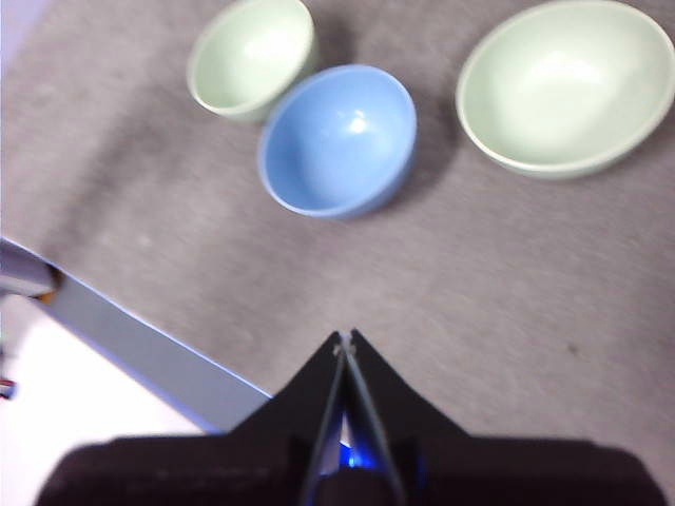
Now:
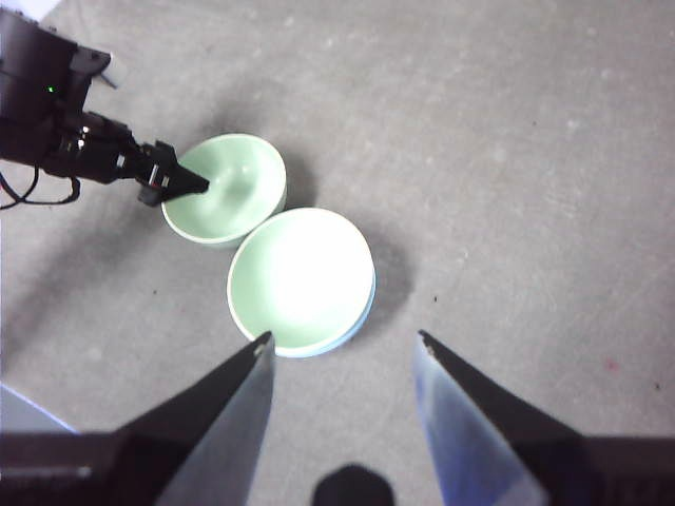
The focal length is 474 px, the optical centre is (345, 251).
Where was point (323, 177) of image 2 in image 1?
[362, 33]
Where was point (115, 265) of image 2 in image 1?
[160, 156]
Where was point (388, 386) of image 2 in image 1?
[434, 254]
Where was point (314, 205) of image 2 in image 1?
[353, 66]
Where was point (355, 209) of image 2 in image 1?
[399, 63]
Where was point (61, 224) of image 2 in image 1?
[113, 122]
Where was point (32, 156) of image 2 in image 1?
moved
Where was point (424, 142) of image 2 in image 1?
out of view
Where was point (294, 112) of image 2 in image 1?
out of view
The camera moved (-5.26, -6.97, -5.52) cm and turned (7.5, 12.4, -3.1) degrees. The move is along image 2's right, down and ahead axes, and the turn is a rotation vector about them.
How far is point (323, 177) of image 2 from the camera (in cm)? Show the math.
In image 1: (362, 33)
Lens distortion: small
With the camera's turn undone = (362, 33) rotated by (-7.5, -12.4, 3.1) degrees = (270, 101)
Shift in y = 101 − 177 = -76 px
Pixels from centre = 101 − 251 = -150 px
Depth = (focal length × move down − pixels from centre × move ahead) / shift = (474 × (-6.97) − (-150) × (-5.52)) / (-76) = (-3303.78 − 828) / (-76) = -4131.78 / (-76) = 54.4 cm
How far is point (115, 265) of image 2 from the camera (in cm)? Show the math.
In image 1: (160, 156)
Lens distortion: small
With the camera's turn undone = (160, 156) rotated by (-7.5, -12.4, 3.1) degrees = (39, 198)
Shift in x = 39 − 115 = -76 px
Pixels from centre = 39 − 345 = -306 px
Depth = (focal length × move right − pixels from centre × move ahead) / shift = (474 × (-5.26) − (-306) × (-5.52)) / (-76) = (-2493.24 − 1689.12) / (-76) = -4182.36 / (-76) = 55.0 cm
